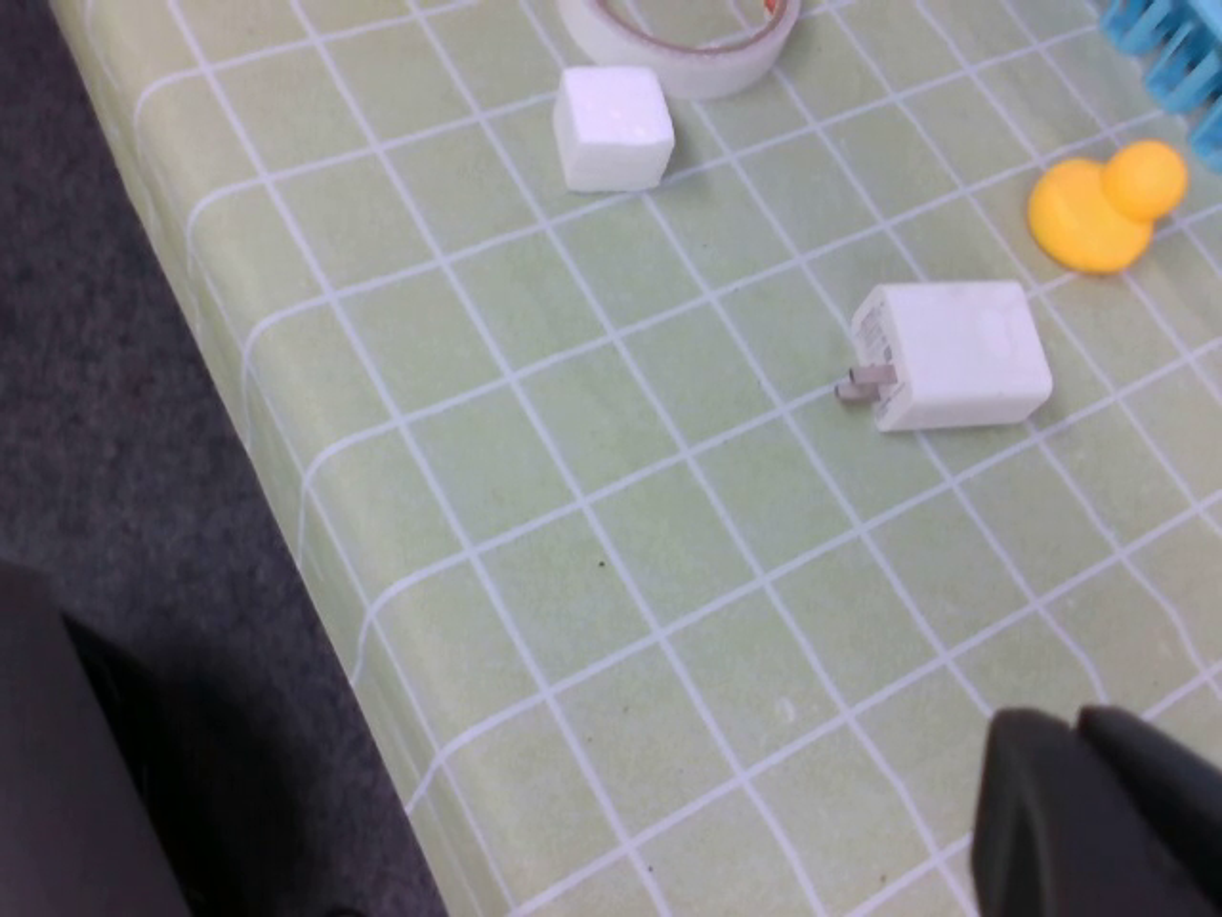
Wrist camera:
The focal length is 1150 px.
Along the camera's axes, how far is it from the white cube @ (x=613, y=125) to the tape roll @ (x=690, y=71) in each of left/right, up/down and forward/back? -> right 2.8 cm; up 3.0 cm; forward 3.5 cm
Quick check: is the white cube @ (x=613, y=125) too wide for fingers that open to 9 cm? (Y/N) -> N
